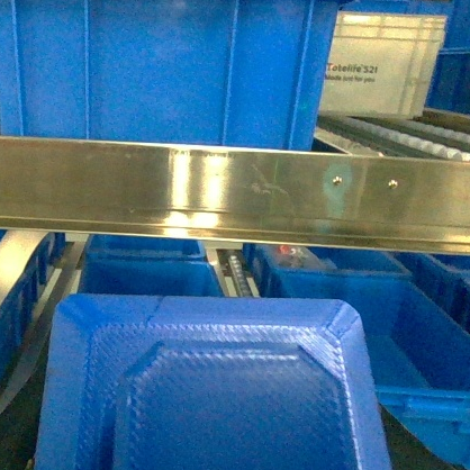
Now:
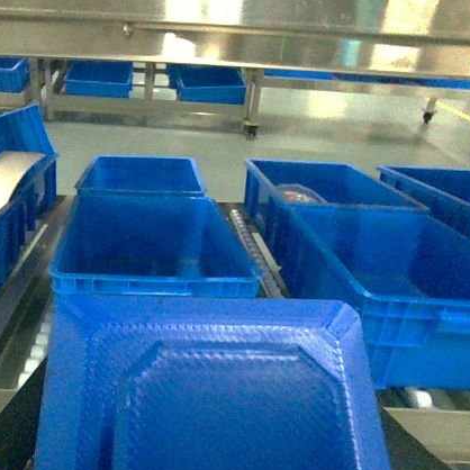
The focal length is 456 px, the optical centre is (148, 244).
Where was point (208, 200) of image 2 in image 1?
[206, 266]
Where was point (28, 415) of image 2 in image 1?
on the gripper
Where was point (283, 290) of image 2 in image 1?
hidden
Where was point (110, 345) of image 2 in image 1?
moved
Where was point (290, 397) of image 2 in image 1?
on the gripper
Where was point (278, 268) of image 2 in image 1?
hidden
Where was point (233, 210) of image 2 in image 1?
[232, 259]
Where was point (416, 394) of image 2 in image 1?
hidden
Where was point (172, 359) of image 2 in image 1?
moved
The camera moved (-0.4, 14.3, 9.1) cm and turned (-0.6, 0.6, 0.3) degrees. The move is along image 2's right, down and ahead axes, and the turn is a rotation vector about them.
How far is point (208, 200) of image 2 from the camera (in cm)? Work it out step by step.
In image 1: (206, 266)
Lens distortion: small
Corrected for the turn = (206, 266) rotated by (0.6, -0.6, -0.3) degrees = (201, 261)
Shift in y = 261 - 200 = 61 px
Pixels from centre = 261 - 244 = 17 px
Depth = (focal length · move down - pixels from centre · move ahead) / shift = (456 · 14.3 - 17 · 9.1) / 61 = (6520.8 - 154.7) / 61 = 6366.1 / 61 = 104.4 cm
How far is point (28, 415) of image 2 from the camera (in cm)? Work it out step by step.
In image 1: it moves with the camera, so can't triangulate
Depth by eye ≈ 7.0 cm
